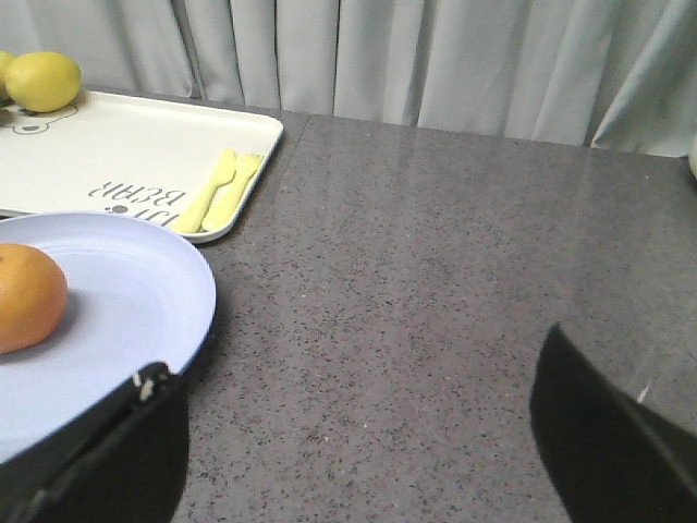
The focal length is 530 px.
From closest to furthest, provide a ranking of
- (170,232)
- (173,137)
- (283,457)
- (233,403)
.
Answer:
(283,457) → (233,403) → (170,232) → (173,137)

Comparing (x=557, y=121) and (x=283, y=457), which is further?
(x=557, y=121)

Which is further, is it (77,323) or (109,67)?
(109,67)

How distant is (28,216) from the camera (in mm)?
422

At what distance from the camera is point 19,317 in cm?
32.5

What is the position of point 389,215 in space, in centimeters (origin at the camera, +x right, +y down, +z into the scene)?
(4.4, -3.3, 52.8)

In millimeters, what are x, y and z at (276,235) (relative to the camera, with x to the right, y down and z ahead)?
(-62, -12, 483)

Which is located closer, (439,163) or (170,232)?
(170,232)

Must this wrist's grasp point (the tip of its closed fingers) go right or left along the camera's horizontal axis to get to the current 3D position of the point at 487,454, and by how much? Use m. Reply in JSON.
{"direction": "right", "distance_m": 0.082}

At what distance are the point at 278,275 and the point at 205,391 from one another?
124 mm

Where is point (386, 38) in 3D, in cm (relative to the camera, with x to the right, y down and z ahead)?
(5.0, -25.6, 65.7)

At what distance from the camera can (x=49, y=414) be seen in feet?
1.043

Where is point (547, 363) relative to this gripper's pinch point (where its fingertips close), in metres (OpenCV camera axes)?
(0.037, -0.009, -0.009)

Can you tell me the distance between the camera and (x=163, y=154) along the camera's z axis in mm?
580

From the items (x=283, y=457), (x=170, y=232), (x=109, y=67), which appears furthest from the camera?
(x=109, y=67)

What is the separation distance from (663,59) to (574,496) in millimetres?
682

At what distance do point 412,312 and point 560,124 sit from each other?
0.404m

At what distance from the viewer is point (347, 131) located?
2.226 ft

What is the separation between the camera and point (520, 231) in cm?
52.2

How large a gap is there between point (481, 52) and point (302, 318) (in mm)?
425

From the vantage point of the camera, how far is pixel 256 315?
0.400 metres

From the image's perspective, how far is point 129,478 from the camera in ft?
0.300

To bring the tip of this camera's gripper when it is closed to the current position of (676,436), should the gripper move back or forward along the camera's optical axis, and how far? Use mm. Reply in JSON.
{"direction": "back", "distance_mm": 38}

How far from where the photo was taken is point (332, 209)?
52.7 cm

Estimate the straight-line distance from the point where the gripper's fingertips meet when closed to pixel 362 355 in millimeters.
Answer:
264

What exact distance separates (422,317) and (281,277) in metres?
0.118

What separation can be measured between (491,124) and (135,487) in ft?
2.233
